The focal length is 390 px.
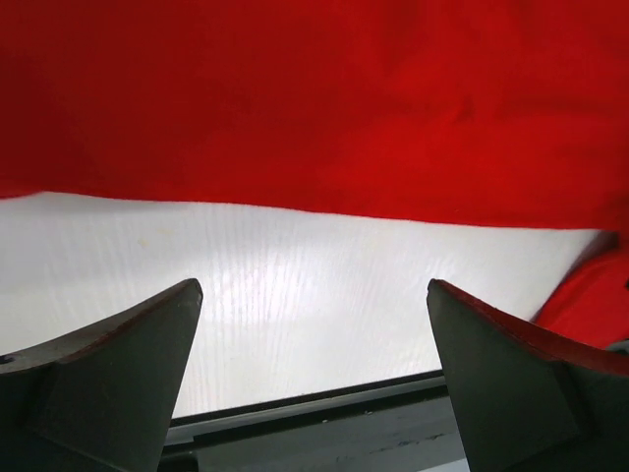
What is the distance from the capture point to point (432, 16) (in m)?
0.158

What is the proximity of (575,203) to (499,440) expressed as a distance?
21.9 cm

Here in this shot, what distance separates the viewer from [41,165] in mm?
145

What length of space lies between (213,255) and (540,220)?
0.682ft

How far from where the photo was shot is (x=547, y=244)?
271mm

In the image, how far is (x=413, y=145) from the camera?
190 mm

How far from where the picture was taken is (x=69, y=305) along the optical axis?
183mm

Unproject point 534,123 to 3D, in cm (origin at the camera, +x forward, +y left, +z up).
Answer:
(20.6, -11.7, 6.4)

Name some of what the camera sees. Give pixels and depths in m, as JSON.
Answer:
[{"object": "red t-shirt", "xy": [314, 98], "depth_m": 0.163}]

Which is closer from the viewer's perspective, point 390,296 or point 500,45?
point 500,45

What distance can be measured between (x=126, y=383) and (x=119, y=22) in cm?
11.6

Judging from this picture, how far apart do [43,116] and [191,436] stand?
0.744 ft

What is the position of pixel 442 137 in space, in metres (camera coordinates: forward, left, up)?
(0.193, -0.063, 0.053)

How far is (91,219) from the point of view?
0.164m

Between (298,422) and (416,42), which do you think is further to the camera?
(298,422)

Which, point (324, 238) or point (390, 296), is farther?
point (390, 296)

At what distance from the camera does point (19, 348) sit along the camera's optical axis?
0.188 m

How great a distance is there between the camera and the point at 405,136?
0.186m
